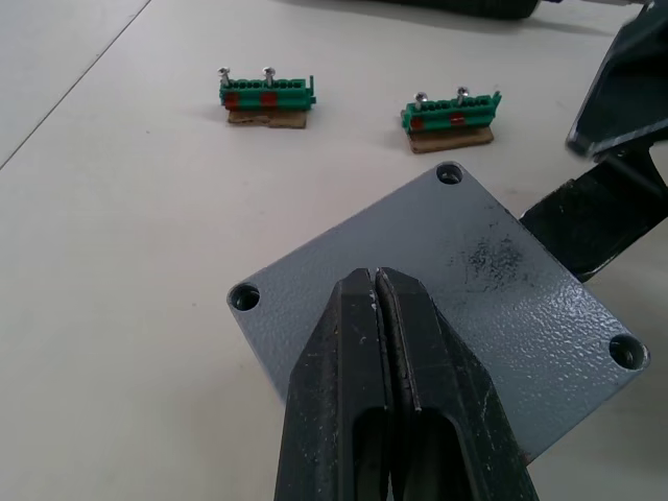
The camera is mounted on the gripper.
[request] What is the depth value of the point at column 241, row 113? No need to be exact.
[reply] 0.22m
[request] In this picture, how far from the camera is the point at column 421, row 316? No need to be exact.
[reply] 0.07m
[request] Figure out whether the point at column 10, row 347 or the point at column 541, row 323 is nearer the camera.
[reply] The point at column 541, row 323
[request] Find the distance between the point at column 541, row 384 and the camera. No need to be exact.
[reply] 0.09m
[request] What's the distance between the point at column 10, row 347 and the point at column 241, row 113? No need to be exact.
[reply] 0.15m
[request] depth from camera for the point at column 473, row 126
No need to be exact.
[reply] 0.21m
